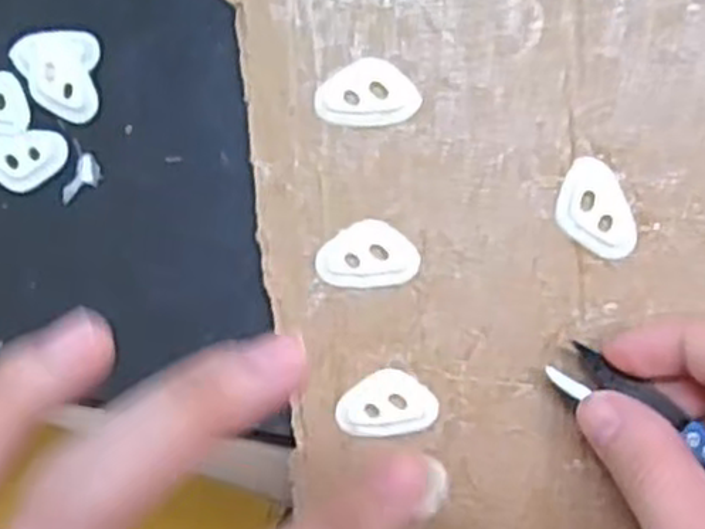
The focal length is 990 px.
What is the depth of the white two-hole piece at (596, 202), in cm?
25.1
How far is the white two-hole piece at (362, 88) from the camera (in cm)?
25.3
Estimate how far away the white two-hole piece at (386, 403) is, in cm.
25.9
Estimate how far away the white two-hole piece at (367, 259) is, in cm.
25.6
